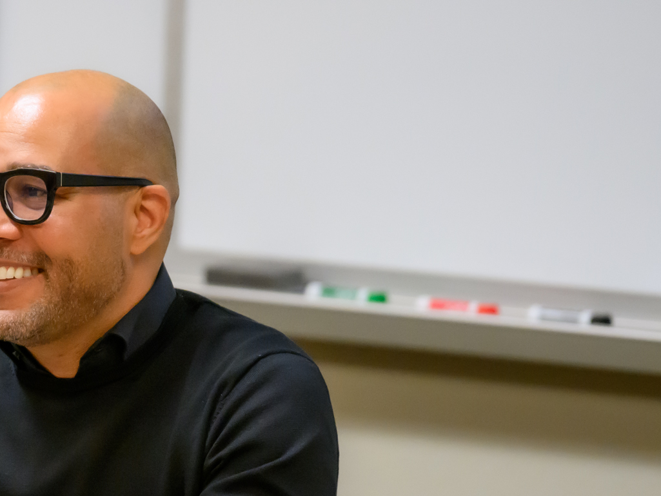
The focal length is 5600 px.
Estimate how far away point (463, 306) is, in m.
6.139
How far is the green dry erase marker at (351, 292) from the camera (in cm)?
634.8
